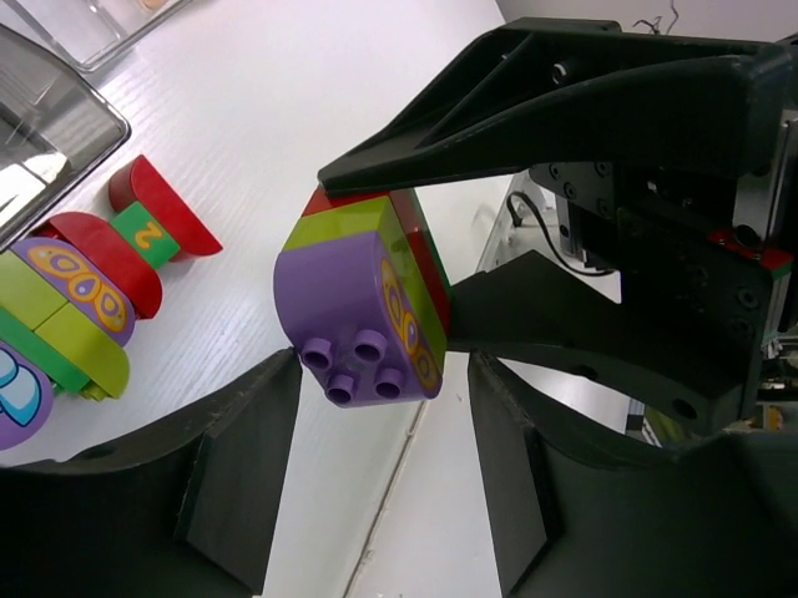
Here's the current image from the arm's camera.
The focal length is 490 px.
Question: In the photo, does the purple brick at x=333, y=298 appear to the left of the hand? Answer yes or no.
Answer: yes

Question: distance camera the purple brick at x=333, y=298
Measure in inches.
Answer: 5.2 in

